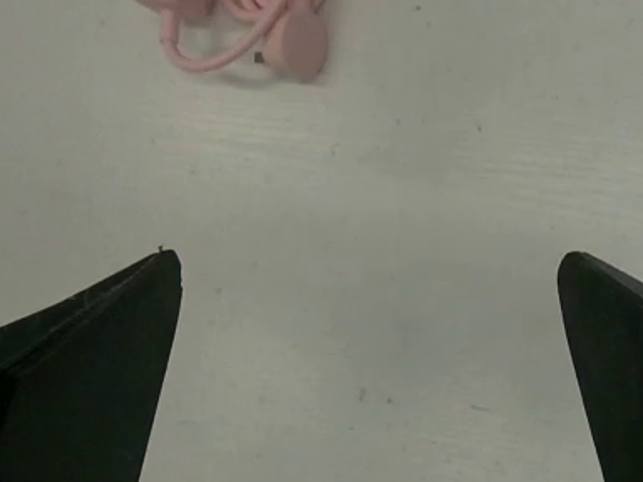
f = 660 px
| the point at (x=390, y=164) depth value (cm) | 35.6 |
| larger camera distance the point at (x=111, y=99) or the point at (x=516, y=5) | point at (x=111, y=99) |
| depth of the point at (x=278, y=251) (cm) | 37.7 |
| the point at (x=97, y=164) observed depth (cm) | 41.0 |
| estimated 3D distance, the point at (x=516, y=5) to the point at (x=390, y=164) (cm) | 10.7 |
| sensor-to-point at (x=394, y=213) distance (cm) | 35.6 |
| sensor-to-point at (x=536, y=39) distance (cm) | 32.9 |
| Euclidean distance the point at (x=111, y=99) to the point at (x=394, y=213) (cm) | 18.8 |
